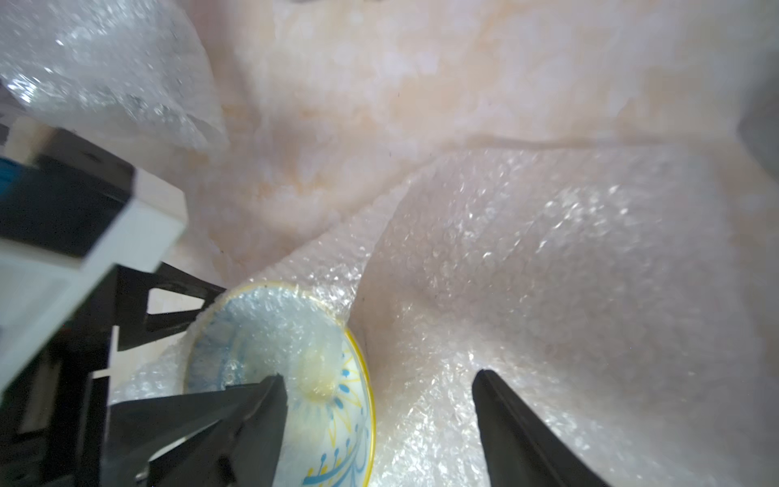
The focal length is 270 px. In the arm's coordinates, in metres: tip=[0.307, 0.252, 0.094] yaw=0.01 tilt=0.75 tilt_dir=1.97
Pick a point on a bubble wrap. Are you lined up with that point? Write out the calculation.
Bubble wrap: pixel (104, 65)
Where the gripper would land if lowered straight down: (426, 350)
Gap right in the image ≈ -0.235 m
Gap up in the image ≈ 0.195 m
Image right, in the arm's axes = (cos(yaw), sin(yaw)) = (cos(0.01), sin(0.01)) = (1.000, 0.010)
Image up, in the arm's axes = (-sin(yaw), cos(yaw)) = (-0.010, 1.000)
Move = gap right × image right + gap up × image up = -0.235 × (1.000, 0.010) + 0.195 × (-0.010, 1.000) = (-0.237, 0.193) m
Target = tip + move = (0.307, 0.252) + (-0.237, 0.193) = (0.070, 0.445) m
Length of the move = √((-0.237)² + 0.193²) = 0.306 m
Lined up (within 0.02 m)? 0.306 ≥ 0.02, so no
